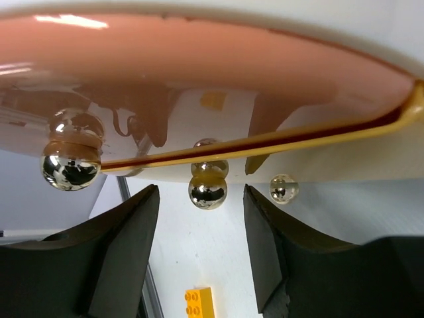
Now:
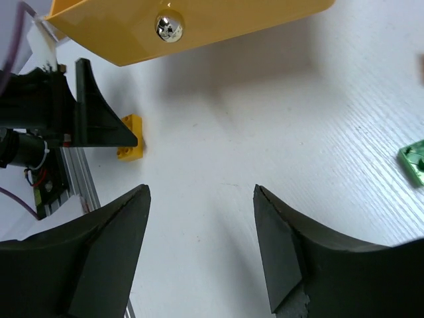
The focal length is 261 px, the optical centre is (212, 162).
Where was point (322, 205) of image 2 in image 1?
out of view
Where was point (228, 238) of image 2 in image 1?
out of view
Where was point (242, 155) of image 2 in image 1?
out of view
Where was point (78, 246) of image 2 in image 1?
on the gripper
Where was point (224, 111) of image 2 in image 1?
out of view
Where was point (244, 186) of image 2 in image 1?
out of view
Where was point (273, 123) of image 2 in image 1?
out of view
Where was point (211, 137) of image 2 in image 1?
out of view
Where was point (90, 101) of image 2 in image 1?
out of view
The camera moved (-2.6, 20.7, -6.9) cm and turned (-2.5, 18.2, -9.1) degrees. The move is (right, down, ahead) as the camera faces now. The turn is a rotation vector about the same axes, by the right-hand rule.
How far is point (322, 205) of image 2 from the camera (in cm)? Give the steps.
In image 1: out of view, so can't triangulate
Depth by eye ≈ 24.5 cm
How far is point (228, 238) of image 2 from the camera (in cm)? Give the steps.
In image 1: out of view, so can't triangulate
Depth by eye ≈ 28.7 cm
